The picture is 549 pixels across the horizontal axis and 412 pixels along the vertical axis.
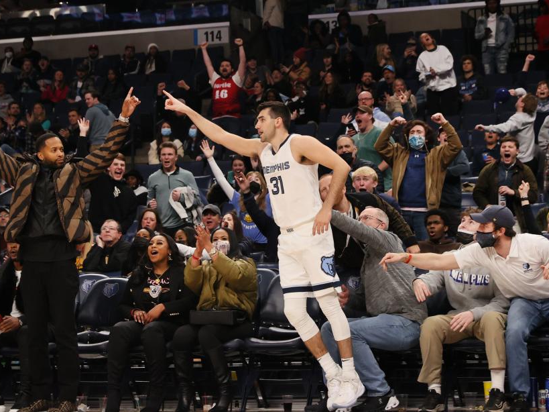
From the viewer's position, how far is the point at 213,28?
1589cm

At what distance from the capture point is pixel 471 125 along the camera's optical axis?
10976 millimetres

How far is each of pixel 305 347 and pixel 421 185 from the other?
7.44 ft

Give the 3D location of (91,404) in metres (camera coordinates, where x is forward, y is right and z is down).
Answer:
(6.72, -1.40, 1.52)

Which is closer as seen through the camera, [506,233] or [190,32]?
[506,233]

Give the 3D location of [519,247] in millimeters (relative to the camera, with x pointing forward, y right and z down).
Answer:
(5779, 1621, 278)

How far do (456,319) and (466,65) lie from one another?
256 inches

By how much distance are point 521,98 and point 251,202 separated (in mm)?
3828

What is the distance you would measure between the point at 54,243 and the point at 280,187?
1.54 m

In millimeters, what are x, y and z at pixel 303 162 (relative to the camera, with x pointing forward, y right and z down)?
(5538, 187, -278)

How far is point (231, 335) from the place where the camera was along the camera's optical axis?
6.26 m

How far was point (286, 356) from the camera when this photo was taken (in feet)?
21.3

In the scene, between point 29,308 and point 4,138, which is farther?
point 4,138

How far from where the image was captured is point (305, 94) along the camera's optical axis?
11.6 meters

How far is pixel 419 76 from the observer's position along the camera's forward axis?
1153 centimetres

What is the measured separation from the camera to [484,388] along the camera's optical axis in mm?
5960

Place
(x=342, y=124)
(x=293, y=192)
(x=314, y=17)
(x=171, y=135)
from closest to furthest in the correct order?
(x=293, y=192), (x=342, y=124), (x=171, y=135), (x=314, y=17)

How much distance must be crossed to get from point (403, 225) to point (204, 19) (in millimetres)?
10731

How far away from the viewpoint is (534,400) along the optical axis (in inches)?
228

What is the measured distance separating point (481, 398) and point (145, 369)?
8.41 feet

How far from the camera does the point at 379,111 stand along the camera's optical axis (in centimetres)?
949

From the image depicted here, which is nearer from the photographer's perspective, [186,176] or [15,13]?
[186,176]

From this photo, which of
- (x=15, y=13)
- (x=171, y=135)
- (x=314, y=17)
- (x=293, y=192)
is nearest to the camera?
(x=293, y=192)
